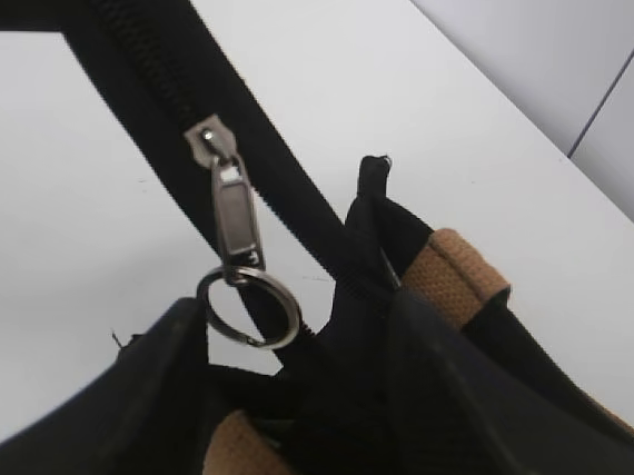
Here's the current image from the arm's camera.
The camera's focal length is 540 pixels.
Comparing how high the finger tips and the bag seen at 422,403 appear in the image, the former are higher.
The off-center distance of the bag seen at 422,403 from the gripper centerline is 0.021 m right.
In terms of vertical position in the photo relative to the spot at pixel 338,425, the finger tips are further up.
